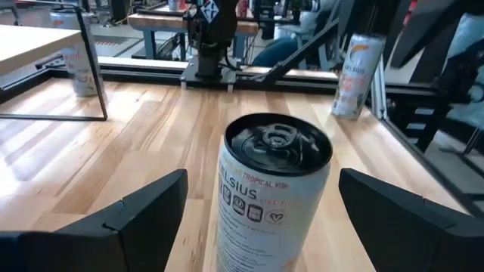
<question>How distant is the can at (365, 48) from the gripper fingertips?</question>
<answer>40.9 centimetres.</answer>
